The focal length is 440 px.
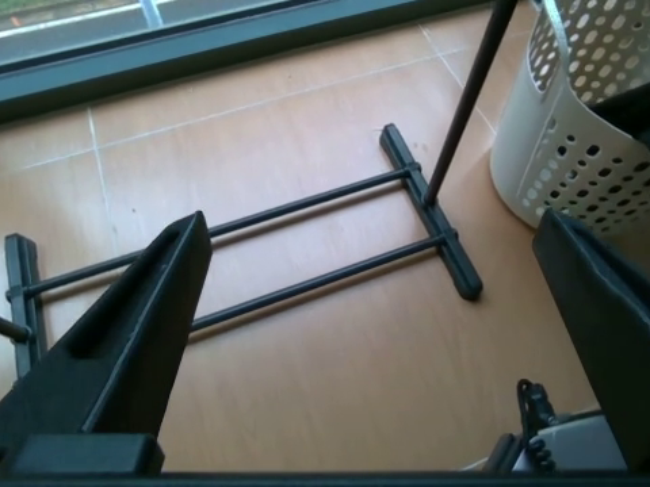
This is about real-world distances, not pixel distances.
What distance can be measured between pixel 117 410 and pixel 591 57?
3.255ft

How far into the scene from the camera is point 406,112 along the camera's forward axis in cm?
96.5

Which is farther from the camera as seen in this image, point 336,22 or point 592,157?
point 336,22

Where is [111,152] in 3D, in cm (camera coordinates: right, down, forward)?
(-43.3, -18.6, 91.2)

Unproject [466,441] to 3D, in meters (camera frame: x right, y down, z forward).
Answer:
(0.221, 0.311, 0.684)

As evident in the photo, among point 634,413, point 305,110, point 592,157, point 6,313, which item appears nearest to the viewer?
point 634,413

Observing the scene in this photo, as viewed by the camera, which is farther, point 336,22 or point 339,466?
point 336,22

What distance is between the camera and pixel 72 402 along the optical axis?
0.127 m

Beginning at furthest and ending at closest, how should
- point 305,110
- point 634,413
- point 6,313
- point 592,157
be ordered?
point 305,110
point 6,313
point 592,157
point 634,413

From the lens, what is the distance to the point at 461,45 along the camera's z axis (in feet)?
3.478

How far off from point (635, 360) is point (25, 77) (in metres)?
1.117

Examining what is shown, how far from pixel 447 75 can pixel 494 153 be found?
274mm

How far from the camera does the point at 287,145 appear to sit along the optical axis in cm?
92.3

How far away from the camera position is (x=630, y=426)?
5.79 inches

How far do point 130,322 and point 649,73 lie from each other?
1.007 m

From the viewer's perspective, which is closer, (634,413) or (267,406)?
(634,413)

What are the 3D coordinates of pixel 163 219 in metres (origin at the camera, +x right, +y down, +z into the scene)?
(-0.305, -0.045, 0.846)

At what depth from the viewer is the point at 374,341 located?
75.3 centimetres

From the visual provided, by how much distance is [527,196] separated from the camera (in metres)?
0.769

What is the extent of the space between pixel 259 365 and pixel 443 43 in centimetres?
85.5

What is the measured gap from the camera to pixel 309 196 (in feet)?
2.792

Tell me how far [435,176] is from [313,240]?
250 millimetres

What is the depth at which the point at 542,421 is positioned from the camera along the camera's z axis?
0.499 meters
